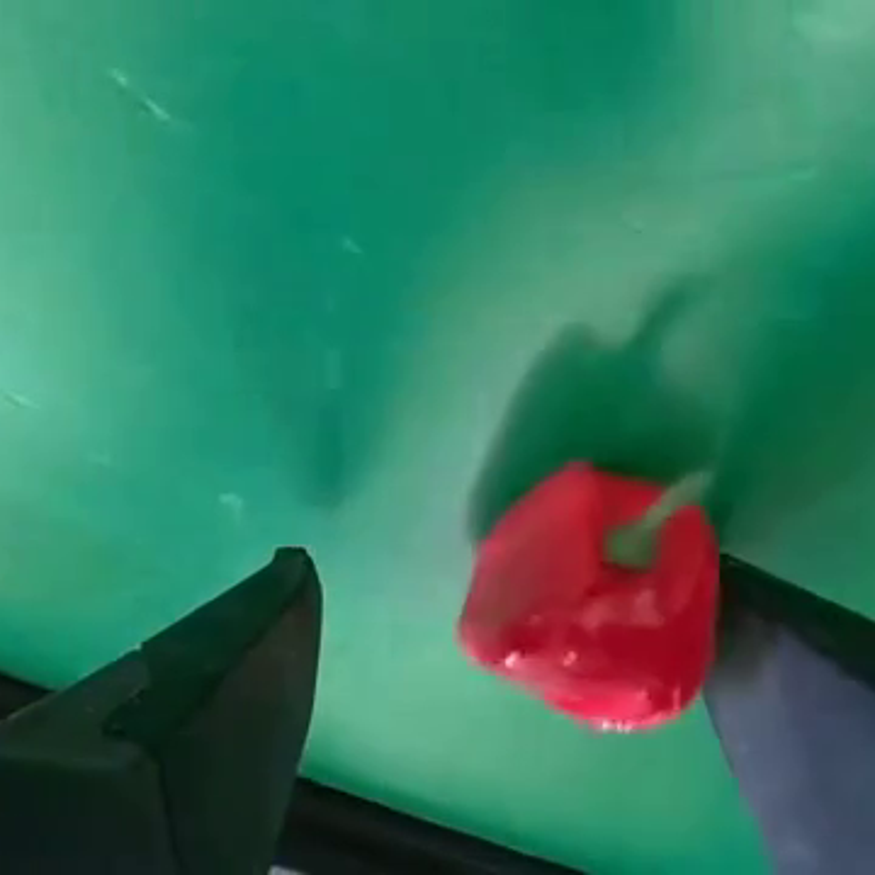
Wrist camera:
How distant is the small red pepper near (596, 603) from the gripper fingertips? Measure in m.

I'd put it at 0.020 meters.

